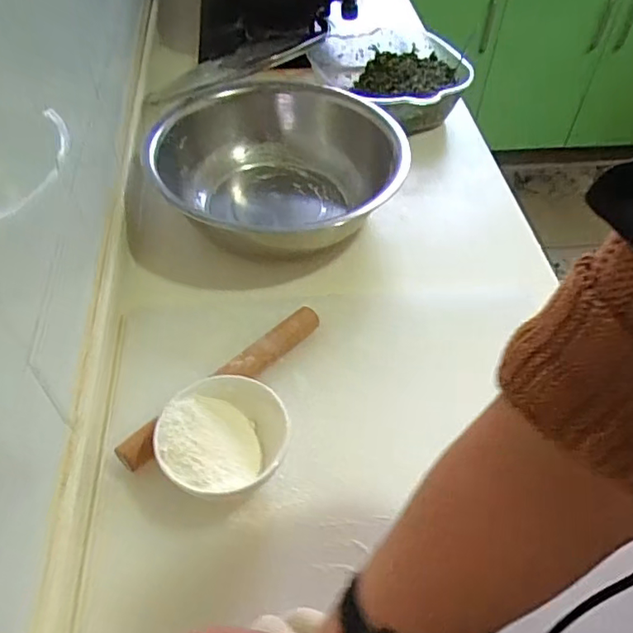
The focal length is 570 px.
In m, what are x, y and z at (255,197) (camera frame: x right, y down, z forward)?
(-0.086, -0.169, 0.809)

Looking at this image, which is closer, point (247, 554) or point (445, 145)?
point (247, 554)

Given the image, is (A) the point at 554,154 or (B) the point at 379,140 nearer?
(B) the point at 379,140

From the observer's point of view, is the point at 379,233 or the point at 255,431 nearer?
the point at 255,431

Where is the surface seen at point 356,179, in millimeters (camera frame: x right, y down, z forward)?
(57, -195, 812)

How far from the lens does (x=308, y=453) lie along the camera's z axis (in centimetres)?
53.0

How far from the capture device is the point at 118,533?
47.4cm

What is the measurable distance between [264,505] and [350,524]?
0.252 ft

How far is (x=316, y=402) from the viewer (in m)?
0.566

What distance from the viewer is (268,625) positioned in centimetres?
42.3

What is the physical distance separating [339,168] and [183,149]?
0.220m

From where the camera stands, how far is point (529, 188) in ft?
6.795

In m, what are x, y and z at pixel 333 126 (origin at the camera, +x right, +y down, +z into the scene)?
(0.024, -0.273, 0.816)

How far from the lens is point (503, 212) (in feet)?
2.671

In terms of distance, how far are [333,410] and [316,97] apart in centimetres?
48.2

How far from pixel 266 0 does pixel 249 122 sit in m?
0.372

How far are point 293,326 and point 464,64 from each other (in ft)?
1.873

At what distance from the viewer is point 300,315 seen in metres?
0.615

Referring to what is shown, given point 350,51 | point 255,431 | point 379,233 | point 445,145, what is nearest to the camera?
point 255,431

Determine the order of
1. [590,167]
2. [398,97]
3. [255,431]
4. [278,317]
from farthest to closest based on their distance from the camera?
[590,167]
[398,97]
[278,317]
[255,431]

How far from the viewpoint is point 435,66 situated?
94.3cm

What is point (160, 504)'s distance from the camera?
19.61 inches

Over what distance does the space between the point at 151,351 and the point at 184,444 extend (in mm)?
146
